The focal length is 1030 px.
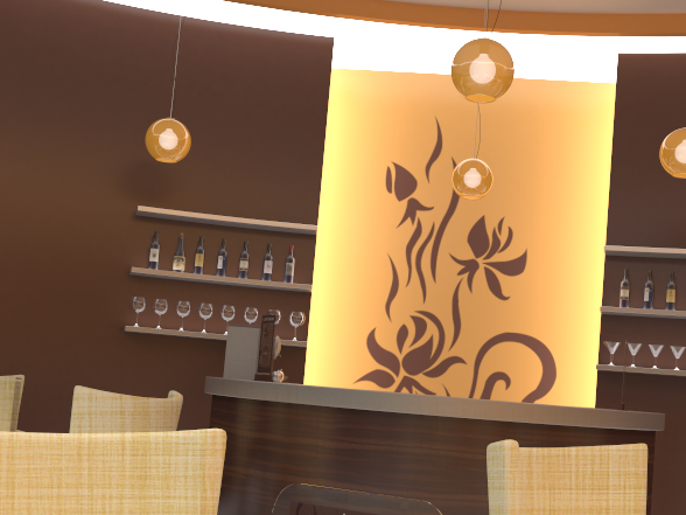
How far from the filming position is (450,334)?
27.9 ft

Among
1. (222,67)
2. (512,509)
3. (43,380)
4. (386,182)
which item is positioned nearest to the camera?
(512,509)

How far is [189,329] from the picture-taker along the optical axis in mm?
7804

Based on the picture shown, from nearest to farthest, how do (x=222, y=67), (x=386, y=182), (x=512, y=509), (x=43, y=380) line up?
(x=512, y=509) → (x=43, y=380) → (x=222, y=67) → (x=386, y=182)

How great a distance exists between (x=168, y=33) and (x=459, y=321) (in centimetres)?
322

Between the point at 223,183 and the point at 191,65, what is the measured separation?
93cm

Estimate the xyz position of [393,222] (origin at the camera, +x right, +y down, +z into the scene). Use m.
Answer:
(0.43, -0.29, 8.71)

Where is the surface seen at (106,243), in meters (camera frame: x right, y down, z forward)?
(-1.73, -0.10, 7.72)

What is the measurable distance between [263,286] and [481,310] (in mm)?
1895

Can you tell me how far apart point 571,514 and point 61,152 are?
566cm

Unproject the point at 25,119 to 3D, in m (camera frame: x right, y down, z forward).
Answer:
(-2.26, -0.98, 7.60)

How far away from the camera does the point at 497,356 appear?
844 centimetres

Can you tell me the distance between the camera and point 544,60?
8.43 m

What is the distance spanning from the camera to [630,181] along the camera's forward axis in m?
7.70

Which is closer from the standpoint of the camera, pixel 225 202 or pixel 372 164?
pixel 225 202

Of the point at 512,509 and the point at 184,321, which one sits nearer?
the point at 512,509

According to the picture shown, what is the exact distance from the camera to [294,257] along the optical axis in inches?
313

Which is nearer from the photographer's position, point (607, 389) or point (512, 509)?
point (512, 509)

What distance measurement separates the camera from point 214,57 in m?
8.06

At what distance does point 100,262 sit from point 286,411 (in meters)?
2.71

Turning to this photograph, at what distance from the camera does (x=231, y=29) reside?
810 cm

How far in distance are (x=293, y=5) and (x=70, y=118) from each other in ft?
6.00

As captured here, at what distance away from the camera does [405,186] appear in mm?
8737
